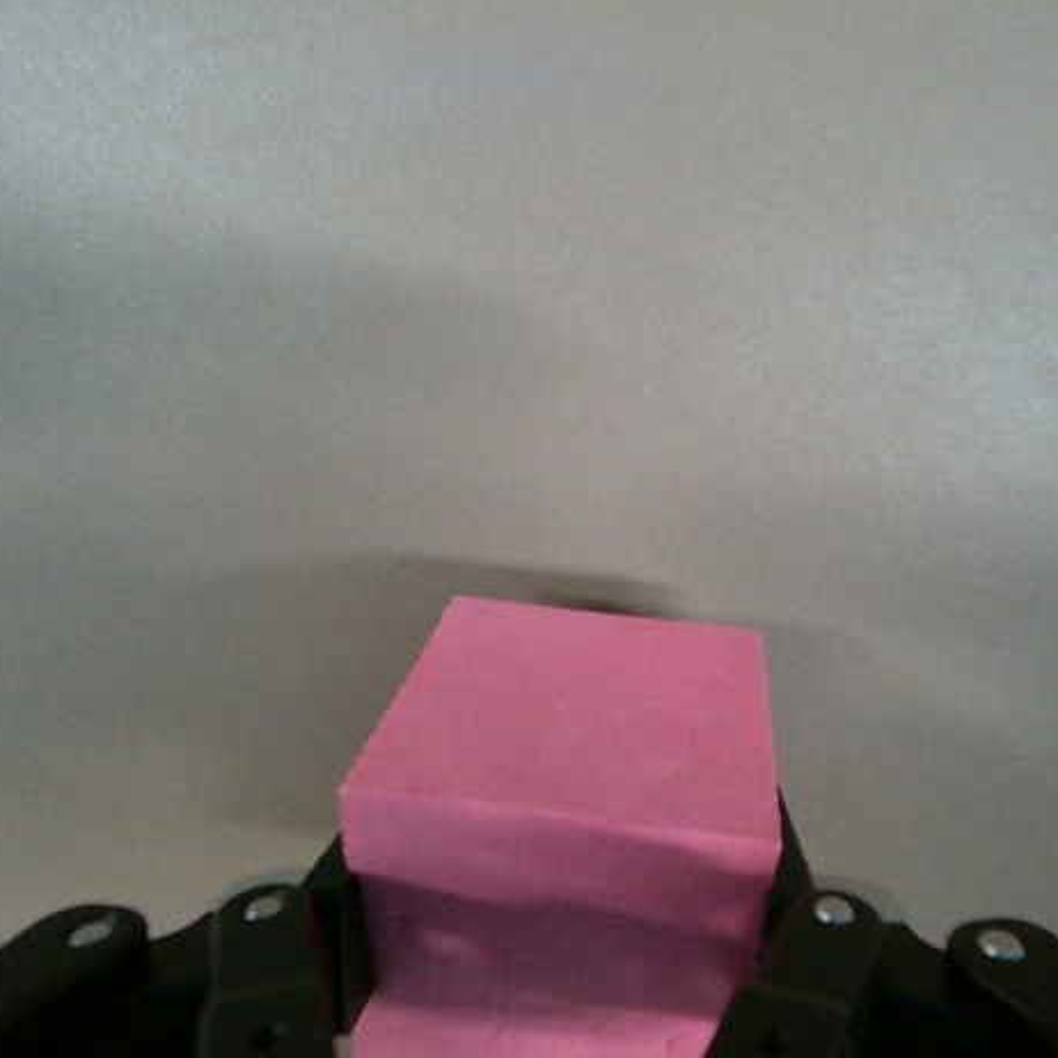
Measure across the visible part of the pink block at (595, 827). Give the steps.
Physical size ≈ 6.0 cm
Edges: (342, 827), (779, 827)
Size in pixels = 779 − 342 = 437 px
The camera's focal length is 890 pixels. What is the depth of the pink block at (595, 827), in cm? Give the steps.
Depth = focal length × physical size ÷ size in pixels = 890 × 6.0 ÷ 437 = 12.2 cm
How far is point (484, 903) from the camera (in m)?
0.124
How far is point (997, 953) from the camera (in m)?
0.104
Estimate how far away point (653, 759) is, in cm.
13.1
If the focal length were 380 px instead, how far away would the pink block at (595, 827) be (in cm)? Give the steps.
Depth = focal length × physical size ÷ size in pixels = 380 × 6.0 ÷ 437 = 5.2 cm
